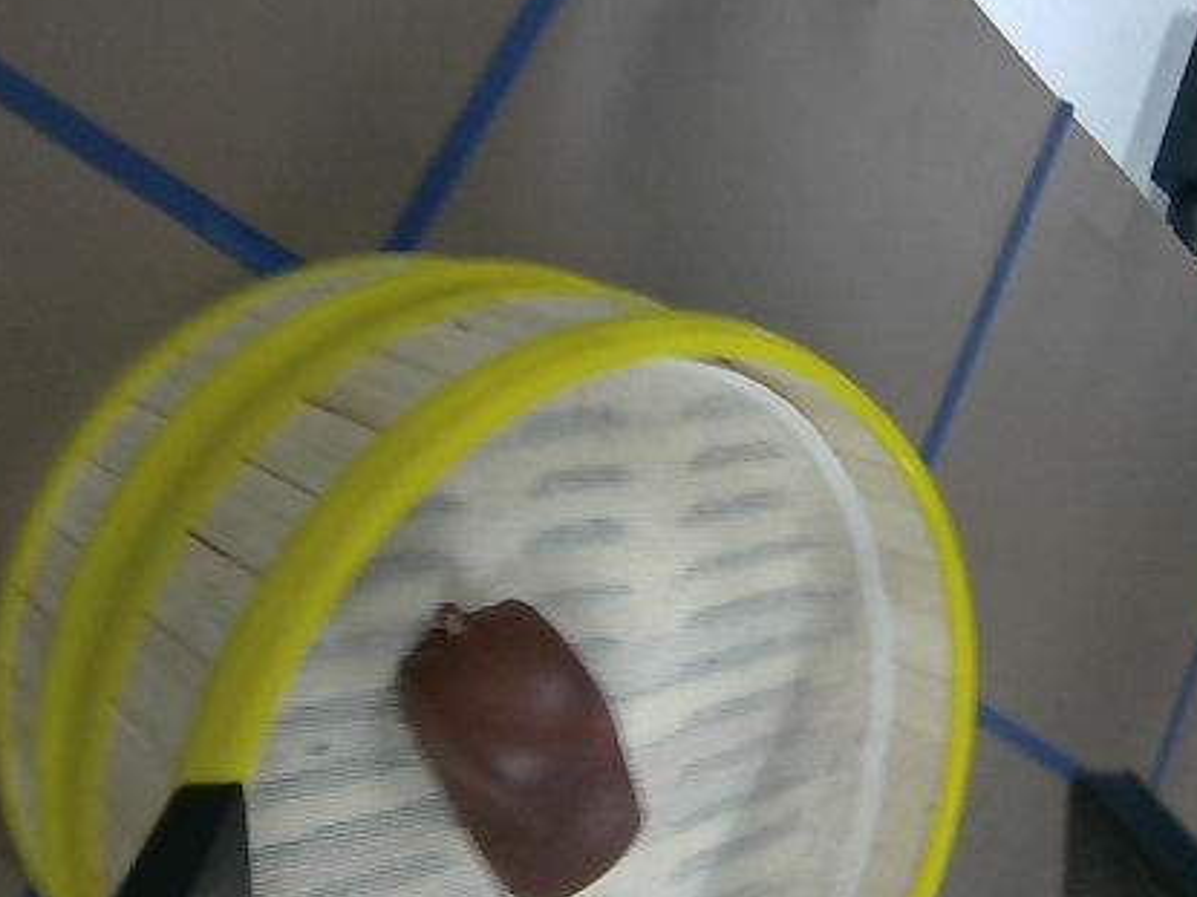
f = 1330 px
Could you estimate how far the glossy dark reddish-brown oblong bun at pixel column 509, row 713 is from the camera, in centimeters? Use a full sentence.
The z-distance from the camera to the glossy dark reddish-brown oblong bun at pixel column 509, row 713 is 27.9 centimeters.
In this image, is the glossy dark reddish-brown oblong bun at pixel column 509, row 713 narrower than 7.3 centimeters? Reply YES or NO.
YES.
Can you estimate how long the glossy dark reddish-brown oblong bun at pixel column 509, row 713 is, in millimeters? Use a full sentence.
The estimate for the length of the glossy dark reddish-brown oblong bun at pixel column 509, row 713 is 69 millimeters.
